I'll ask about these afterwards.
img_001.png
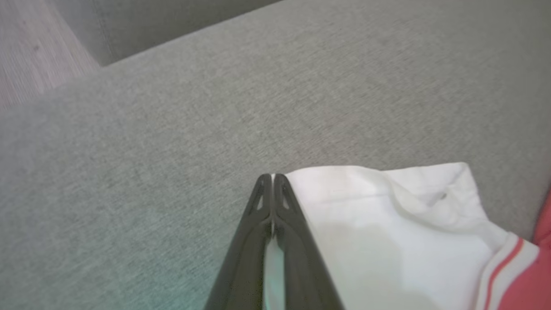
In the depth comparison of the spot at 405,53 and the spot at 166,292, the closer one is the spot at 166,292.
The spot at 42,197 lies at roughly 90 mm from the camera.
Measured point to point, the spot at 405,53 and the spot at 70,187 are 206 mm apart.
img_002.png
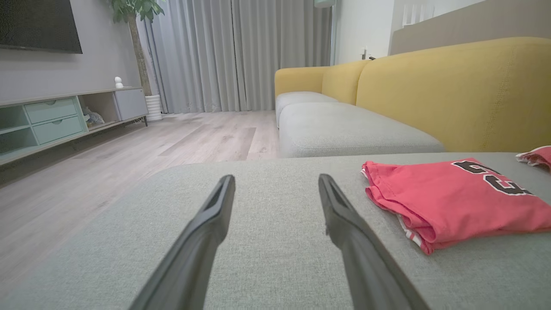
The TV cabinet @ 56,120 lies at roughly 1529 mm from the camera.
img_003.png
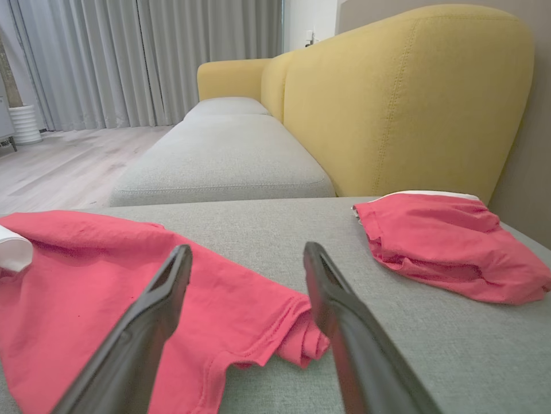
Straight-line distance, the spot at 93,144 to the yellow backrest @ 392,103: 2811 mm.
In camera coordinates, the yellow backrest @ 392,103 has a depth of 574 mm.
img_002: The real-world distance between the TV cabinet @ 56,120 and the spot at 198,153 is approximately 1095 mm.
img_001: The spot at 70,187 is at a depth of 94 mm.
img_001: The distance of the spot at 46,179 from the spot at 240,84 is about 102 mm.
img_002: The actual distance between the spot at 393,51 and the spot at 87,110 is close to 2883 mm.
